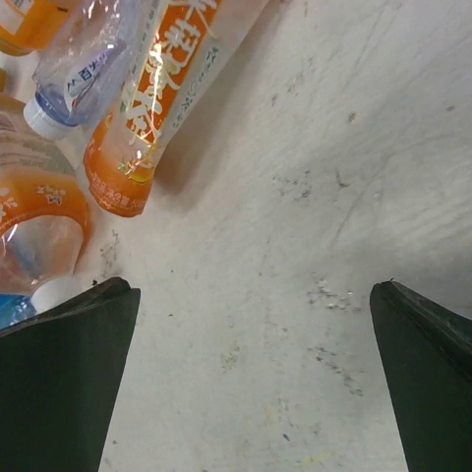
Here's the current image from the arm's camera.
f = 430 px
1. Does the right half of the photo contain more or less of the small white cap @ (51, 130) than the left half?
Less
2. If I push the orange bottle @ (23, 22) from its right side, will it move toward the centre or away from the centre of the photo?
Away from the centre
3. If I draw an arrow from the small white cap @ (51, 130) to the gripper, does it point left or right?
Right
